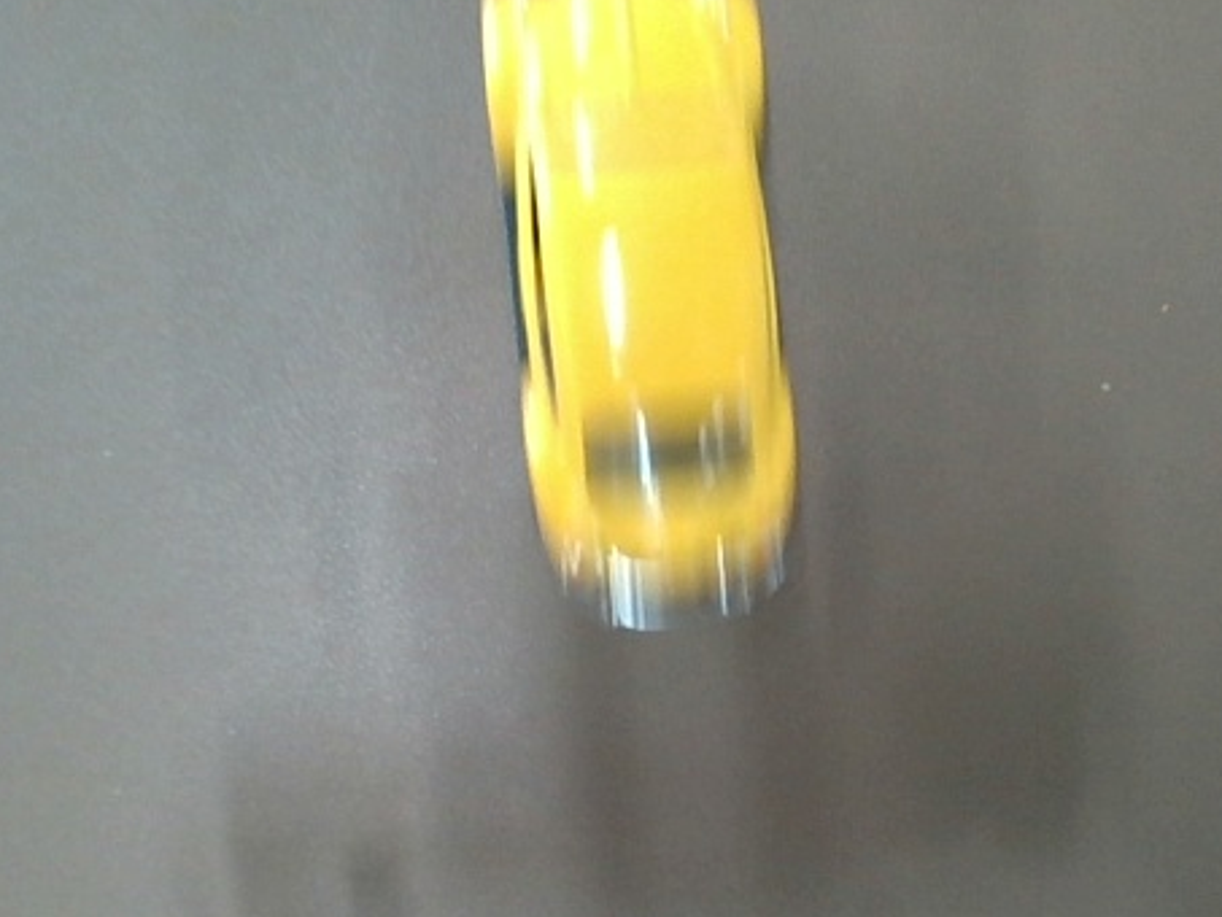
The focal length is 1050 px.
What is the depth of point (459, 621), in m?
0.184
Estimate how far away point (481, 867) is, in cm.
18.9
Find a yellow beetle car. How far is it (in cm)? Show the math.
Pixel: (640, 289)
Endpoints: (515, 291), (773, 269)
Size in the image = sqrt((773 - 515)^2 + (291 - 269)^2) = 259 px
Real size: about 3.6 cm
Depth = focal length * real size / size in the image = 1050 * 3.6 / 259 = 14.6 cm
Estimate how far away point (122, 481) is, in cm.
17.8
